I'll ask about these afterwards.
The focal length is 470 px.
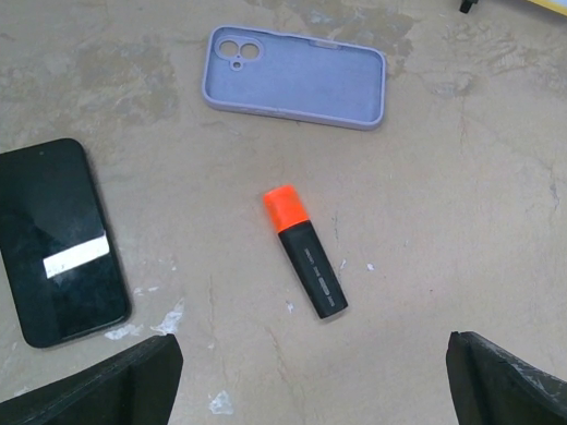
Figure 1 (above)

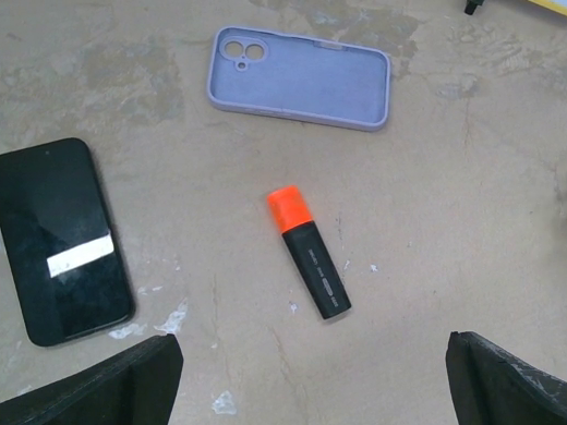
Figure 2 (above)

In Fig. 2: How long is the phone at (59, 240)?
Approx. 147 mm.

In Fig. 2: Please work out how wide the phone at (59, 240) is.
Approx. 72 mm.

